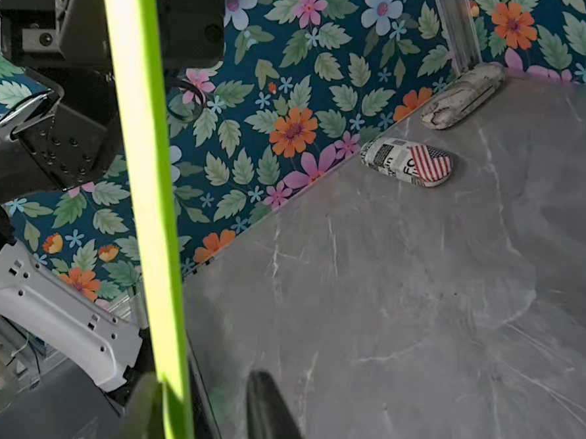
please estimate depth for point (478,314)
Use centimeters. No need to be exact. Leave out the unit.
60
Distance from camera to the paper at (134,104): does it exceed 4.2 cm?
Yes
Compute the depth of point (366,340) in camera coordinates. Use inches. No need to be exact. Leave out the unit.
25
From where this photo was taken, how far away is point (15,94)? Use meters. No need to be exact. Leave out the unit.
0.62
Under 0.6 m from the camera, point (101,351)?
Yes
